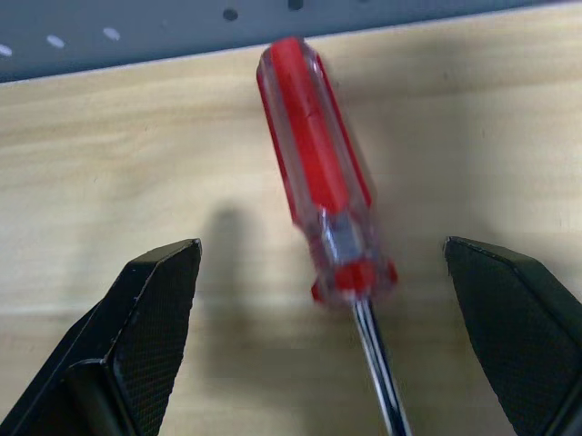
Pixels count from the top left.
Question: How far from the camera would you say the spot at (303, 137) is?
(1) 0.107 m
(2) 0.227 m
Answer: 1

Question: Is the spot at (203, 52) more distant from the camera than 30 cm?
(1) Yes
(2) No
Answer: 2

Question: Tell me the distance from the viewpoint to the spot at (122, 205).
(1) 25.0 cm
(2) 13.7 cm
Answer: 2

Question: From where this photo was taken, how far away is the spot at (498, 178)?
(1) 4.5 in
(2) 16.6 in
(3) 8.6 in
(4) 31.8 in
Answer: 1

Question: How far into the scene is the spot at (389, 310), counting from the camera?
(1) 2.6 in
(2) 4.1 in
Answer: 2

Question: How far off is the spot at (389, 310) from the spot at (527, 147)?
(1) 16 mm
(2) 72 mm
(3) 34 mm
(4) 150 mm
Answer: 2

